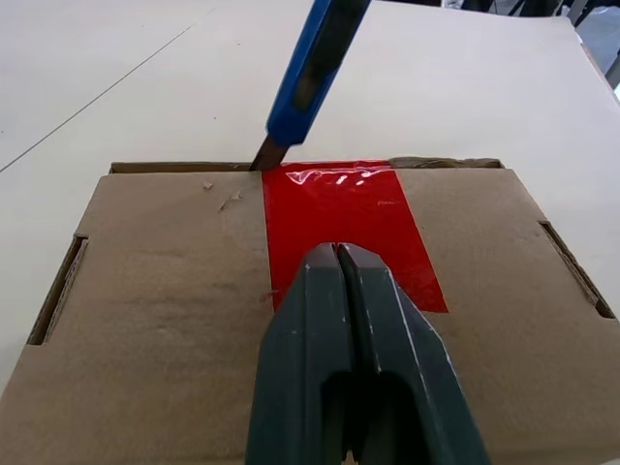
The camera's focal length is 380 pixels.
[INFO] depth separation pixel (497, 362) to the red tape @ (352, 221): 0.022 metres.
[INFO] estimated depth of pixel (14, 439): 0.077 metres.
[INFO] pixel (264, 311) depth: 0.097 metres.
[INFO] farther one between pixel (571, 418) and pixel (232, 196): Pixel (232, 196).
